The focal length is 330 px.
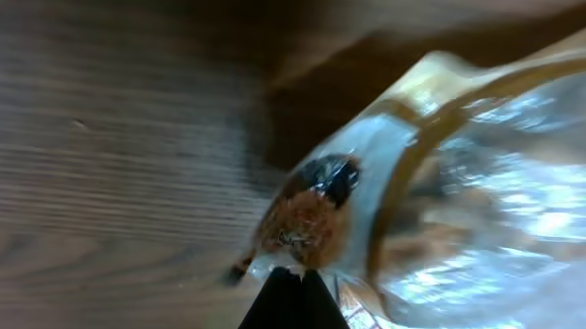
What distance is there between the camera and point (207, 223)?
118 mm

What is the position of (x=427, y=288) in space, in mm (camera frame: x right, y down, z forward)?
(46, 42, 111)

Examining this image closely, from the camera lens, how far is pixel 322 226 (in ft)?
0.32

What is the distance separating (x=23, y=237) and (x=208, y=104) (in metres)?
0.10

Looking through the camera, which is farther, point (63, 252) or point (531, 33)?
point (63, 252)

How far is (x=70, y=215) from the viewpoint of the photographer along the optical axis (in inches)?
4.53

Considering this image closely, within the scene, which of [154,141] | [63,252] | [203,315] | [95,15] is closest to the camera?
[95,15]

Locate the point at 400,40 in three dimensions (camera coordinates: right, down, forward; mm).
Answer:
(25, -29, 76)

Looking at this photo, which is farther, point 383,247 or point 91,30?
point 383,247

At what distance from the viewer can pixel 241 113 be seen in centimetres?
8.9

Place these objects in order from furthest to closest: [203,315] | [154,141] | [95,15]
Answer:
[203,315]
[154,141]
[95,15]

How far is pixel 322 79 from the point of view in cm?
8.2

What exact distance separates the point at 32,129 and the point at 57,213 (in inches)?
1.43

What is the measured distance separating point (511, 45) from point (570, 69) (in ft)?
0.06

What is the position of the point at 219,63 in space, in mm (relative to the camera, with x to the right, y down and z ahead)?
(-18, -24, 80)

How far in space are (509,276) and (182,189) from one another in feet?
0.38

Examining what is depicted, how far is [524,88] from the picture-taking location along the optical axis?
8.2cm

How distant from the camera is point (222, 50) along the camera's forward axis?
3.06 inches

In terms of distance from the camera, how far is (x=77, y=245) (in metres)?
0.13

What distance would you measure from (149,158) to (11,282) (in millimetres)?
109

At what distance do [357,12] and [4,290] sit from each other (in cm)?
18.8

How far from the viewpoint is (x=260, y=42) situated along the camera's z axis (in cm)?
7.7

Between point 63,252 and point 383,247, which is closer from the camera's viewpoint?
point 383,247
